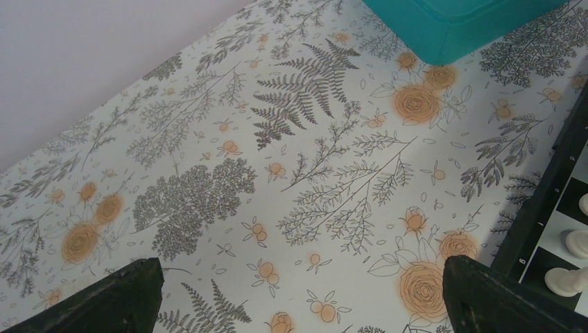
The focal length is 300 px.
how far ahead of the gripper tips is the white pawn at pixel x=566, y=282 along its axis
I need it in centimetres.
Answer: Around 7.5 centimetres to go.
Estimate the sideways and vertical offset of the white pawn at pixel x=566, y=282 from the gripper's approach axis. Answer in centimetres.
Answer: Move 17.5 centimetres to the right and 8.0 centimetres down.
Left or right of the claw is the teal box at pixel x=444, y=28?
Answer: Looks like right.
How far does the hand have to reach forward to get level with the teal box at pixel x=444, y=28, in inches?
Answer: 9.0 inches or so.
